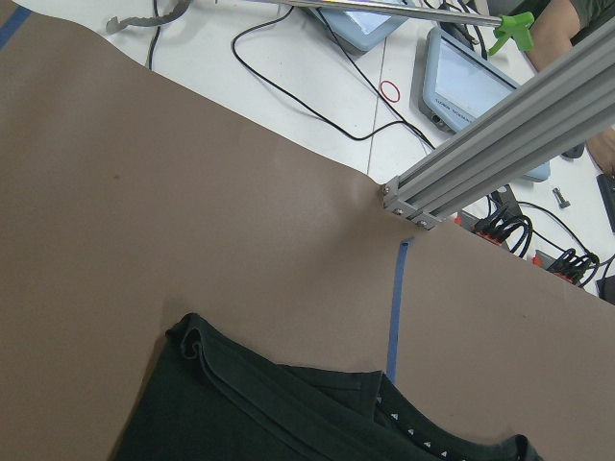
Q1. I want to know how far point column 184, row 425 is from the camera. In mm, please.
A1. About 304 mm.

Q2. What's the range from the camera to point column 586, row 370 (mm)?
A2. About 540 mm.

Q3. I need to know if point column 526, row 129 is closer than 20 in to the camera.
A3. Yes.

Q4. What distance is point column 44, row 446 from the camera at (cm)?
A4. About 26.5 cm.

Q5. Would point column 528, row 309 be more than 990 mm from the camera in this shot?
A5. No.

